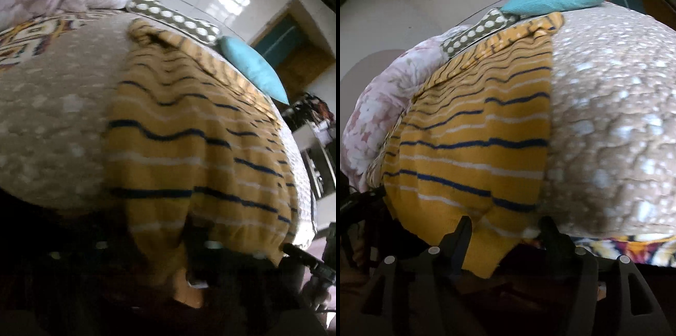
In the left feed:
How much farther off is the light blue pillow at column 254, row 64 than the beige dotted bedspread at column 42, row 123 in centimetres? Answer in JSON.
Answer: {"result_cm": 41.6}
how much further back is the spot at column 126, row 42 compared to the spot at column 84, row 210
Measure in centimetres. Answer in JSON.
Answer: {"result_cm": 11.4}
I need to know which of the spot at column 215, row 131 and the spot at column 198, row 56 is farther from the camera. Answer in JSON.
Answer: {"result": "spot at column 198, row 56"}
From the camera's point of view, is the spot at column 261, row 70 or the yellow garment at column 184, row 155 farther away? Answer in JSON.
Answer: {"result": "spot at column 261, row 70"}
what is distance of the spot at column 181, row 237 to the camera
Measure in centimetres. Answer in JSON.
Answer: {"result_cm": 8.7}
Tell me the distance from the viewpoint to the spot at column 133, row 266. Measure in centimetres. Answer in JSON.
Answer: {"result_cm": 7.8}
